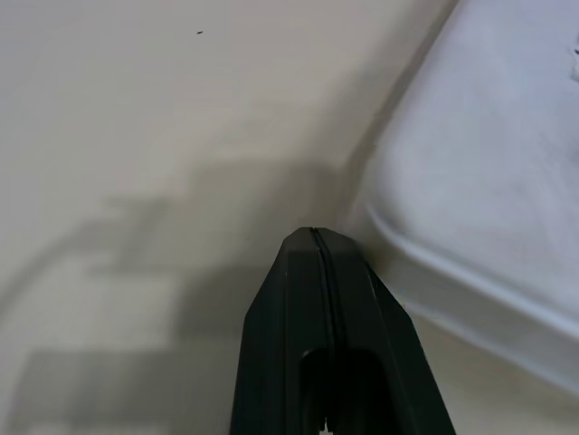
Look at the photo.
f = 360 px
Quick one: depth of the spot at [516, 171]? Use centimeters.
Close to 8.7 centimeters.
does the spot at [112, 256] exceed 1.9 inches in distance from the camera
Yes.
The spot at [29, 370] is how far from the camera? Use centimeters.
Approximately 9.0 centimeters.
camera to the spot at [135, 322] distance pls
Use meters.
0.097 meters from the camera.
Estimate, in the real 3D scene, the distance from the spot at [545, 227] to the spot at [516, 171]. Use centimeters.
~1.6 centimeters
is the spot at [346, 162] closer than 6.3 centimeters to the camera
No.
